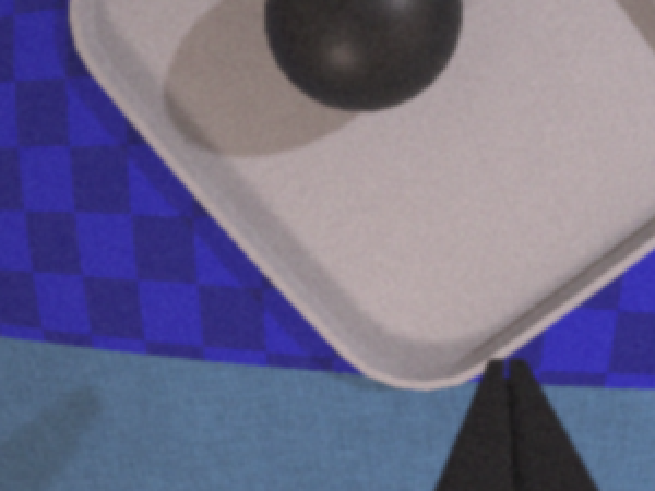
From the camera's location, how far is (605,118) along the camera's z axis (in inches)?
9.18

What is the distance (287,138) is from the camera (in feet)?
0.86

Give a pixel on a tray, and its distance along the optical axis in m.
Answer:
(450,175), 0.252 m

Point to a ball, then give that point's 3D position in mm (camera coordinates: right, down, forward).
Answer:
(363, 14), at (9, -66, 178)

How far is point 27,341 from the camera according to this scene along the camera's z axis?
0.33 m

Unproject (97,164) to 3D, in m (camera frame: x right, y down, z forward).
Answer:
(-0.106, -0.037, 0.285)

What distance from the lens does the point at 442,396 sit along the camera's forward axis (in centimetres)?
28.8

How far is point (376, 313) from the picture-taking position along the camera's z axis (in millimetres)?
276

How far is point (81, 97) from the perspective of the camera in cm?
27.7

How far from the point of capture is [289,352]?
11.57 inches

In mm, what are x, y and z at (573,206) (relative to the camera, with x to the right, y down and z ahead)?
(98, -16, 246)

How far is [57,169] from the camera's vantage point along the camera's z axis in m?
0.29
